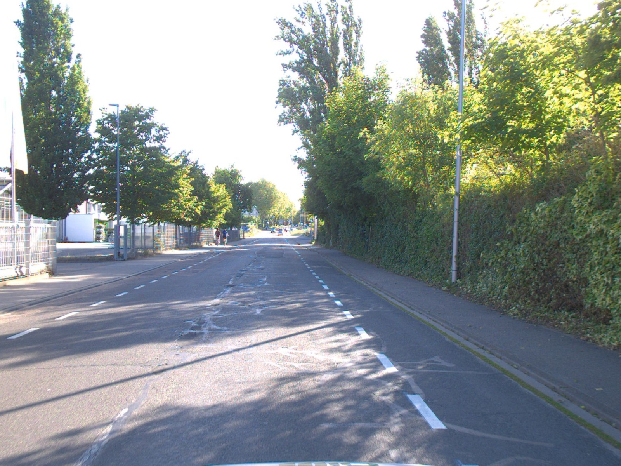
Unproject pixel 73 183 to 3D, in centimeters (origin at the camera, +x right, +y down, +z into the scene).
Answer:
(-1171, -233, 3075)

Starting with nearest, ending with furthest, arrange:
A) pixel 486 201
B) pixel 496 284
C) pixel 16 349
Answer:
1. pixel 16 349
2. pixel 496 284
3. pixel 486 201

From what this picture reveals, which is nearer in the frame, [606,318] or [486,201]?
[606,318]

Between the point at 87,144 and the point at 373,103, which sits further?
the point at 87,144

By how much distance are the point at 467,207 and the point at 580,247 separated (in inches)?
245

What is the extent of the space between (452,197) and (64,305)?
10949mm

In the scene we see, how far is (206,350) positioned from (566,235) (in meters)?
5.80

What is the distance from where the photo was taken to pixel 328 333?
9342mm

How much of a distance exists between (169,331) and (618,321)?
20.5 ft

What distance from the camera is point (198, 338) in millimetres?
8924

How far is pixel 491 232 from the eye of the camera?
1374cm

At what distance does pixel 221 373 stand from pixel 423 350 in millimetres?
2826

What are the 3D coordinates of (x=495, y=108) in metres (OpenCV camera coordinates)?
(3.39, -2.17, 11.54)

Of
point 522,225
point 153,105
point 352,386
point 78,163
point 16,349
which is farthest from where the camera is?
point 153,105

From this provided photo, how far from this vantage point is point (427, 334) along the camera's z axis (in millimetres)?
9565

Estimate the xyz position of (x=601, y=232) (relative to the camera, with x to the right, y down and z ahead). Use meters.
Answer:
(4.07, -0.01, 8.86)

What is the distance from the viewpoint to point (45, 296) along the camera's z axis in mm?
14693

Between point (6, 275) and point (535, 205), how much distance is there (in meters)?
14.1

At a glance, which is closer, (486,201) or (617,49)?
(617,49)

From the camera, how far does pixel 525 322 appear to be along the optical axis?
10.3 meters

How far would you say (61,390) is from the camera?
5.98m

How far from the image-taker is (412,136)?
19.9 m

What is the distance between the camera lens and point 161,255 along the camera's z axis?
3563 cm
